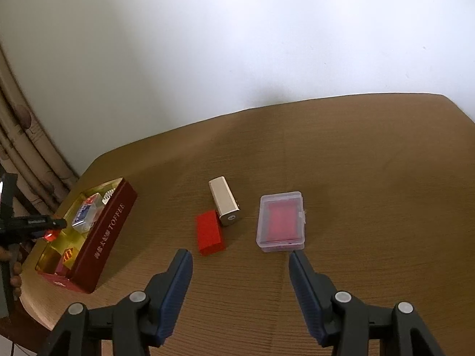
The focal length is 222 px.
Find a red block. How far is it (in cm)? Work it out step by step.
Position in the image: (209, 233)
Edge pixels: (196, 235), (221, 230)
Span in pixels = sqrt((221 - 196)^2 + (235 - 230)^2) = 25 px
True span: about 3.2 cm
Depth = focal length * true span / span in pixels = 222 * 3.2 / 25 = 28.4 cm
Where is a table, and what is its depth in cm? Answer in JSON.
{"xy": [369, 162], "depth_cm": 28.7}
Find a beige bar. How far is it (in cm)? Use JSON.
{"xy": [225, 201], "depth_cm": 29.5}
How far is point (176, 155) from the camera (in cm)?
49.2
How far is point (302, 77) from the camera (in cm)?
46.1
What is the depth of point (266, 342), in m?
0.17
